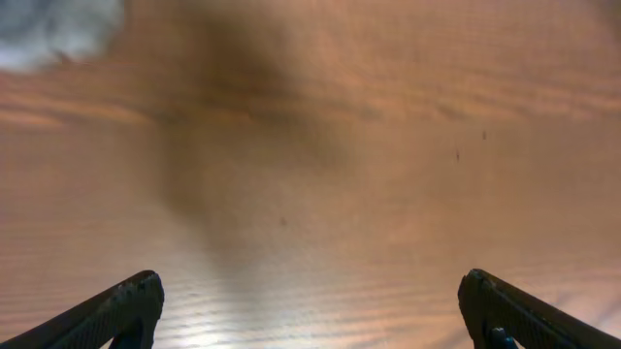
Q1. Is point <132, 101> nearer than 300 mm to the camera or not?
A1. yes

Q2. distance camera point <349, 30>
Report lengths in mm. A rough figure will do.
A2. 278 mm

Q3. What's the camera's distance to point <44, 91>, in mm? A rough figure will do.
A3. 212 mm

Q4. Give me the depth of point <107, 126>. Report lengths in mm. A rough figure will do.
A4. 220 mm

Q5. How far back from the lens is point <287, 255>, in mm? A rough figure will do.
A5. 242 mm

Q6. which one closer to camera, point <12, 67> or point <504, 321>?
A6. point <504, 321>

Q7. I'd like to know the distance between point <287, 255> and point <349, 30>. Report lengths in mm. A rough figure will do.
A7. 200 mm

